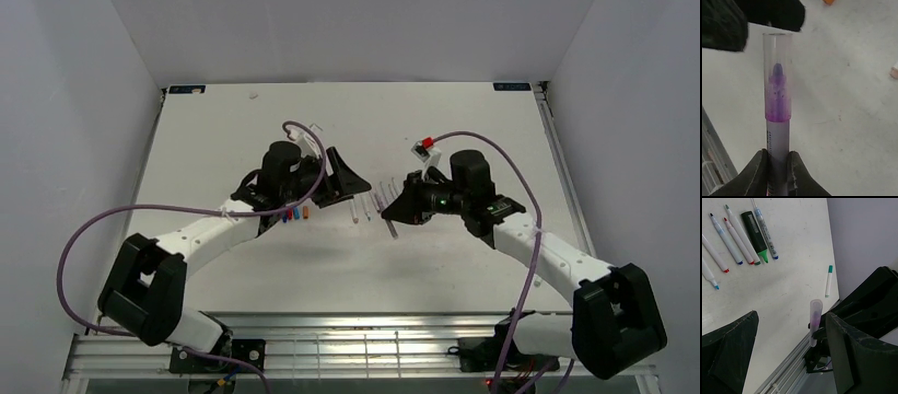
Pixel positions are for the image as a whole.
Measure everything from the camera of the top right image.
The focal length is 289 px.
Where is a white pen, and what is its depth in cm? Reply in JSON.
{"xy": [777, 195], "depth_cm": 14.3}
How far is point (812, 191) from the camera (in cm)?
9.2
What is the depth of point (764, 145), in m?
0.363
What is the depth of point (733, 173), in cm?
39.5
